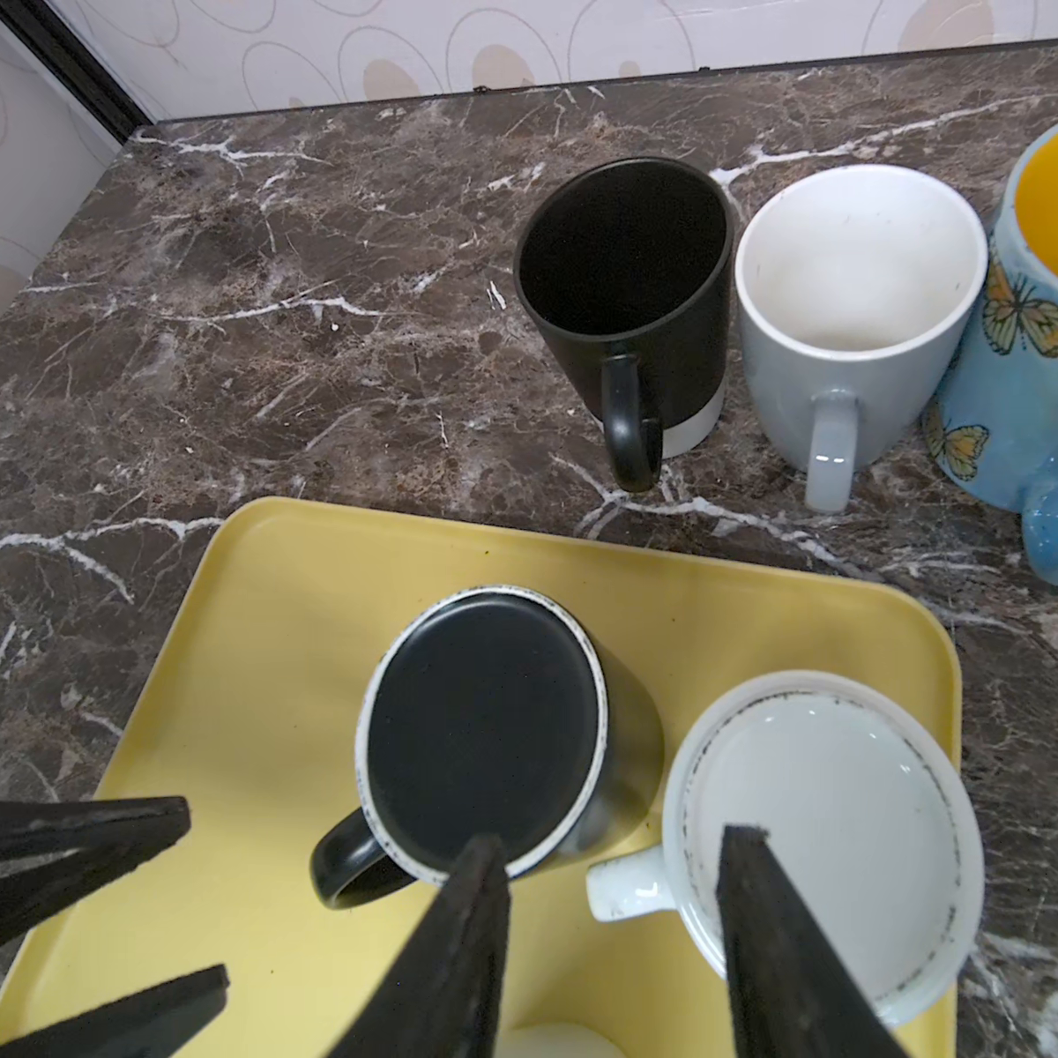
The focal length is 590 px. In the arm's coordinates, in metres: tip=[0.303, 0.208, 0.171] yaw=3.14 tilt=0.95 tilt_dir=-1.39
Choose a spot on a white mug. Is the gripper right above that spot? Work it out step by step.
White mug: at (806, 758)
Where the gripper would land: (678, 850)
Error right in the picture ~ 0.037 m
Error up in the picture ~ 0.020 m
Picture right, in the arm's axes = (cos(yaw), sin(yaw)) = (cos(3.14), sin(3.14)) = (-1.000, 0.002)
Picture up, in the arm's axes = (-sin(yaw), cos(yaw)) = (-0.002, -1.000)
Move = error right * picture right + error up * picture up = 0.037 * (-1.000, 0.002) + 0.020 * (-0.002, -1.000) = (-0.037, -0.020) m
New position = tip + move = (0.303, 0.208) + (-0.037, -0.020) = (0.266, 0.188) m
Distance to move = sqrt((-0.037)**2 + (-0.020)**2) = 0.042 m
Lined up (within 0.02 m)? 0.042 >= 0.02, so no
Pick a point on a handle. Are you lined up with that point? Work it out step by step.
Handle: at (353, 872)
Where the gripper would land: (678, 850)
Error right in the picture ~ -0.101 m
Error up in the picture ~ -0.006 m
Picture right, in the arm's axes = (cos(yaw), sin(yaw)) = (cos(3.14), sin(3.14)) = (-1.000, 0.002)
Picture up, in the arm's axes = (-sin(yaw), cos(yaw)) = (-0.002, -1.000)
Move = error right * picture right + error up * picture up = -0.101 * (-1.000, 0.002) + (-0.006) * (-0.002, -1.000) = (0.101, 0.006) m
New position = tip + move = (0.303, 0.208) + (0.101, 0.006) = (0.404, 0.214) m
Distance to move = sqrt(0.101**2 + 0.006**2) = 0.101 m
Lined up (within 0.02 m)? 0.101 >= 0.02, so no
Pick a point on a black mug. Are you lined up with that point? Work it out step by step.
Black mug: at (624, 251)
Where the gripper would land: (678, 850)
Error right in the picture ~ -0.012 m
Error up in the picture ~ 0.230 m
Picture right, in the arm's axes = (cos(yaw), sin(yaw)) = (cos(3.14), sin(3.14)) = (-1.000, 0.002)
Picture up, in the arm's axes = (-sin(yaw), cos(yaw)) = (-0.002, -1.000)
Move = error right * picture right + error up * picture up = -0.012 * (-1.000, 0.002) + 0.230 * (-0.002, -1.000) = (0.012, -0.230) m
New position = tip + move = (0.303, 0.208) + (0.012, -0.230) = (0.315, -0.022) m
Distance to move = sqrt(0.012**2 + (-0.230)**2) = 0.230 m
Lined up (within 0.02 m)? 0.230 >= 0.02, so no
